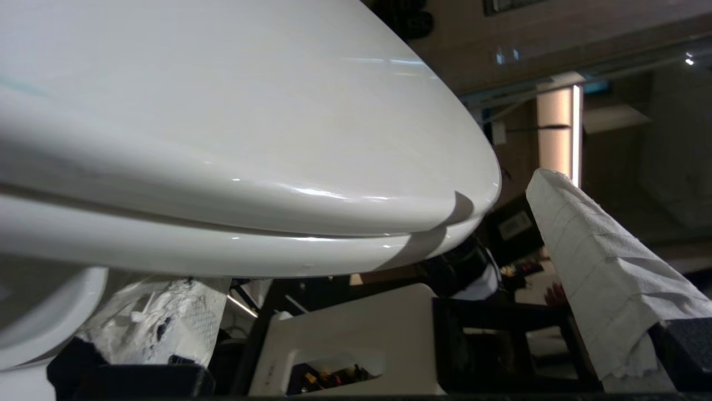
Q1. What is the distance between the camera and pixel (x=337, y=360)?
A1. ~18in

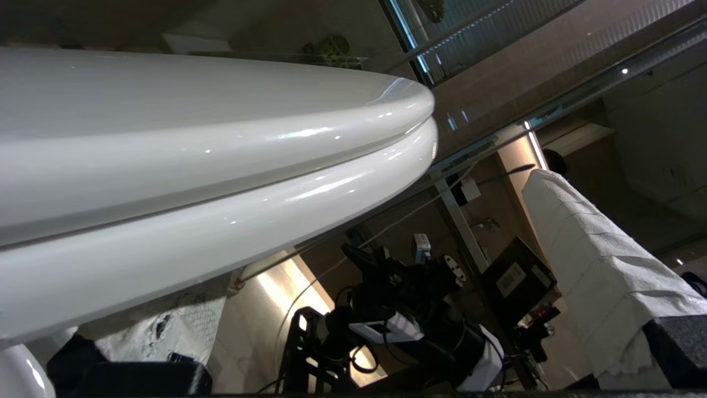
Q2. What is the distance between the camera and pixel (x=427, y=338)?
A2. ~22in

